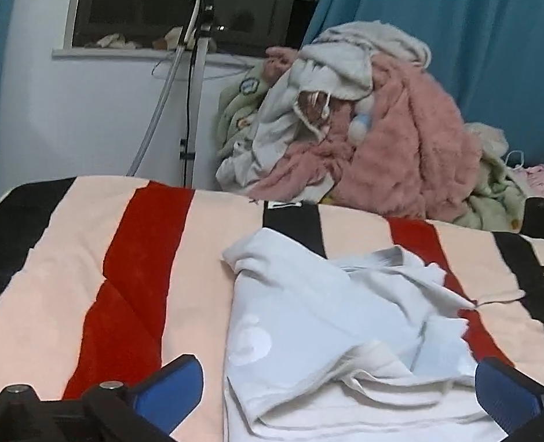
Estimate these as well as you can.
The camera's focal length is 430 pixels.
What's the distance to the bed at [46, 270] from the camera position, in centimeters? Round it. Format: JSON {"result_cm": 44}
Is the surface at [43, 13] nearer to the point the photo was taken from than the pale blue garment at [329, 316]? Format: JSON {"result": false}
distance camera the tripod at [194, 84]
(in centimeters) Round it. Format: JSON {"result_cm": 138}
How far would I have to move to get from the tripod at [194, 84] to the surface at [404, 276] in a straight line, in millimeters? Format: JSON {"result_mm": 1083}
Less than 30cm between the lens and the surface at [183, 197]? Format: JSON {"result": false}
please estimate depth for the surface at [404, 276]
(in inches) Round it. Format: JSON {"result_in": 21}
